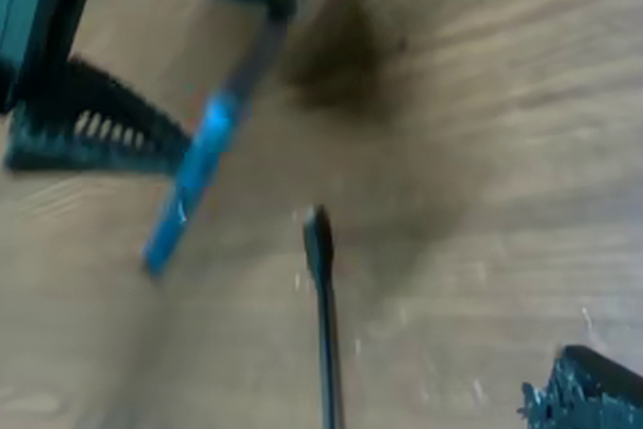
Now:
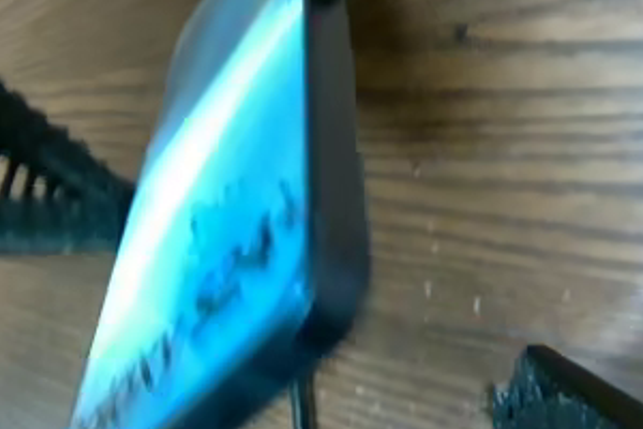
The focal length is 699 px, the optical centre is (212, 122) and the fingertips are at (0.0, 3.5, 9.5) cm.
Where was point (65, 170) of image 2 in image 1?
[155, 130]
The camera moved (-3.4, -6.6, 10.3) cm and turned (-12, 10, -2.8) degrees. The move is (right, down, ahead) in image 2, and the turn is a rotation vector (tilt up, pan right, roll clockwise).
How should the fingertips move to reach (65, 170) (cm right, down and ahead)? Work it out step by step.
Same point in image 1: (155, 130)
Lens distortion: small
With the camera's turn undone = (155, 130) rotated by (12, -10, 2.8) degrees = (30, -27)
Shift in y = -27 − 170 = -197 px
Pixels from centre = -27 − 122 = -149 px
Depth = (focal length × move down − pixels from centre × move ahead) ÷ shift = (699 × (-6.6) − (-149) × 10.3) ÷ (-197) = (-4613.4 − (-1534.7)) ÷ (-197) = -3078.7 ÷ (-197) = 15.6 cm
Right of the camera = (x − centre x) × depth ÷ focal length = (65 − 212) × 15.6 ÷ 699 = -3.3 cm
Down from the camera = (y − centre y) × depth ÷ focal length = (170 − 122) × 15.6 ÷ 699 = 1.1 cm
Offset = (right, down, depth) − fingertips = (-3.3, 1.1, 15.6) − (0.0, 3.5, 9.5) = (-3.3, -2.4, 6.1) cm
Between the fingers? no
